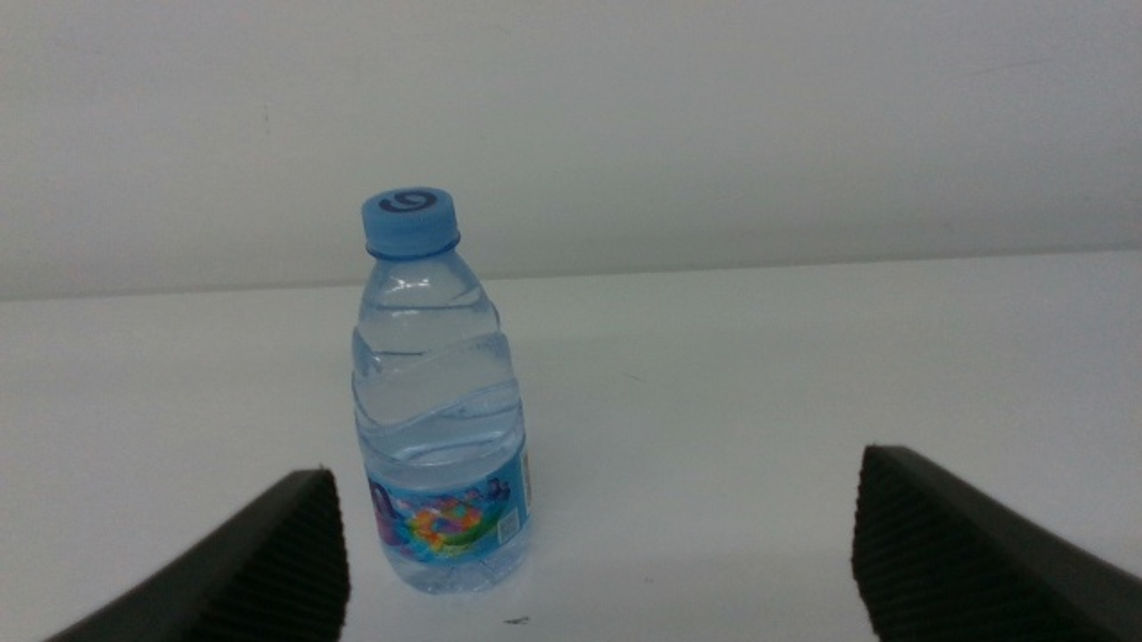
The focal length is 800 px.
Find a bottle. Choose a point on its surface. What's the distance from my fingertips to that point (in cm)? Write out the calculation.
Where the fingertips would meet: pixel (608, 542), depth ≈ 11.9 cm
Bottle: pixel (441, 439), depth ≈ 29.2 cm
Forward = object depth - fingertip depth = 29.2 - 11.9 = 17.3 cm
Right of the fingertips ≈ -5.0 cm
Down from the fingertips ≈ 0.9 cm
Straight-line distance = √(forward² + right² + down²) = √(17.3² + (-5.0)² + 0.9²) = 18.0 cm
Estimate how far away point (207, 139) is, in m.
0.598
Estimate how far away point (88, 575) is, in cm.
34.6
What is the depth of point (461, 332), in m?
0.289
